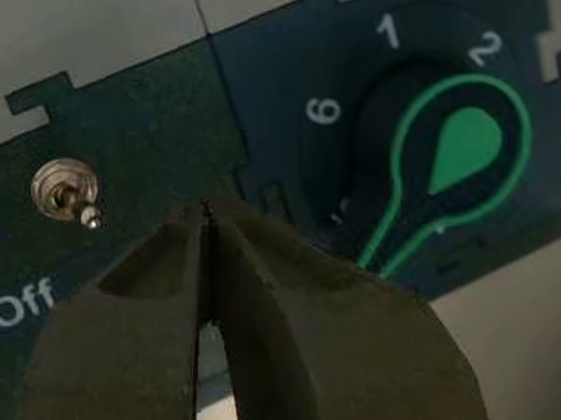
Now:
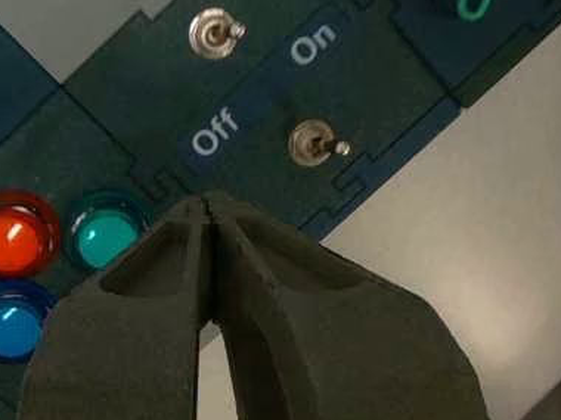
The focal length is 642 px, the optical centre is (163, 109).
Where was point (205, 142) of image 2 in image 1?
[7, 311]
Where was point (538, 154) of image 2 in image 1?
hidden
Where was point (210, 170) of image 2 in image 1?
[0, 344]
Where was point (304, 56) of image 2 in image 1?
hidden
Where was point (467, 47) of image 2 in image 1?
hidden
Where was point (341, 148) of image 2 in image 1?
hidden
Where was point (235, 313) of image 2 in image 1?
on the gripper
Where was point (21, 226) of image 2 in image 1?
out of view
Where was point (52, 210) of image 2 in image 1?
out of view
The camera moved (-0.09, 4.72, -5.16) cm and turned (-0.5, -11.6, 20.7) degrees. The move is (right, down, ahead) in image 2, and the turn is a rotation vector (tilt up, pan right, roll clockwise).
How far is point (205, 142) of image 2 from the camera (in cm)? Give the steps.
Same point in image 1: (7, 311)
Lens distortion: small
Without the rotation = (7, 311) rotated by (0.5, 11.6, -20.7) degrees = (216, 320)
Disparity in y = 320 − 142 = 178 px
Pixels from centre = 320 − 109 = 211 px
Depth = (focal length × move down − pixels from centre × move ahead) ÷ disparity = (642 × 4.72 − 211 × (-5.16)) ÷ 178 = (3030.24 − (-1088.76)) ÷ 178 = 4119 ÷ 178 = 23.1 cm
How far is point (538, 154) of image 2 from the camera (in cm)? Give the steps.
Same point in image 1: hidden, so can't triangulate
Estimated depth ≈ 33.1 cm
